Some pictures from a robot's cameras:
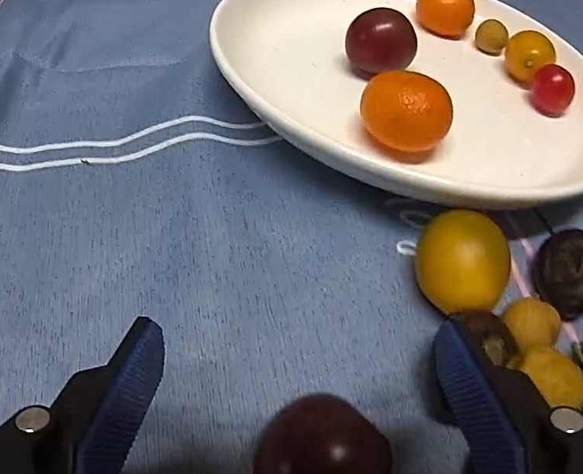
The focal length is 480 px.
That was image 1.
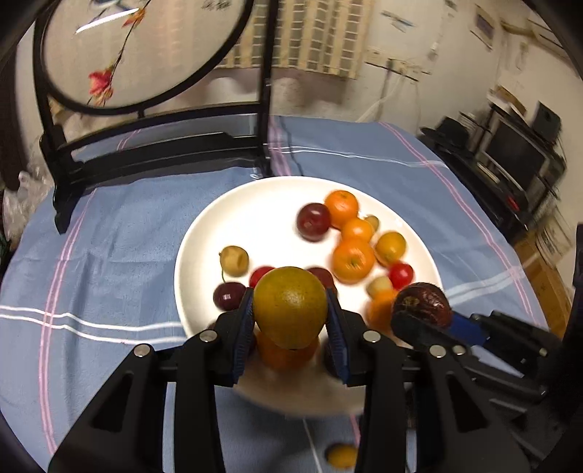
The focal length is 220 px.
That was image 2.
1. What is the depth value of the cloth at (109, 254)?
roughly 19.9 cm
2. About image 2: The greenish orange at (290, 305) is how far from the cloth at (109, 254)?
roughly 23.4 cm
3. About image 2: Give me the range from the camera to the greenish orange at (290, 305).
roughly 9.7 cm
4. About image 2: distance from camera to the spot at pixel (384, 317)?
roughly 16.4 cm
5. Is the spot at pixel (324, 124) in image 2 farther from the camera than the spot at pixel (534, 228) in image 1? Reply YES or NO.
YES
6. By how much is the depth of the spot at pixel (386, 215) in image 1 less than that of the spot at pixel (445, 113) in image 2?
73.6 cm
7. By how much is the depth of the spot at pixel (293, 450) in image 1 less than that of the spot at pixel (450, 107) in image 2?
79.3 cm
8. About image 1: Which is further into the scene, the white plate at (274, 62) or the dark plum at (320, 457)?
the white plate
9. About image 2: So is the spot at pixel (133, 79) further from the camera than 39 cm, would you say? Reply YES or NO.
NO
